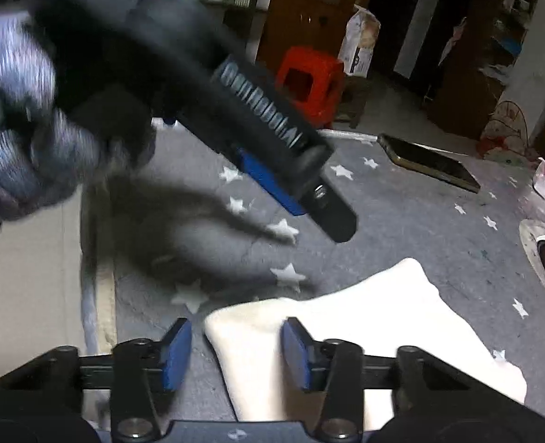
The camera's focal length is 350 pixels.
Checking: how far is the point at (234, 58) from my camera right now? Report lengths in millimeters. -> 95 mm
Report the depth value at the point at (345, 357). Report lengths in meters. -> 0.090 m
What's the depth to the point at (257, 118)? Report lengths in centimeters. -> 10.6 cm
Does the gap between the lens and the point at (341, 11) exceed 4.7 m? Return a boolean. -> False
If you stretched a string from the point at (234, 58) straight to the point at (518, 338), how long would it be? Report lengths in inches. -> 12.2 in
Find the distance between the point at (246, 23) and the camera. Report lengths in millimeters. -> 1585 mm
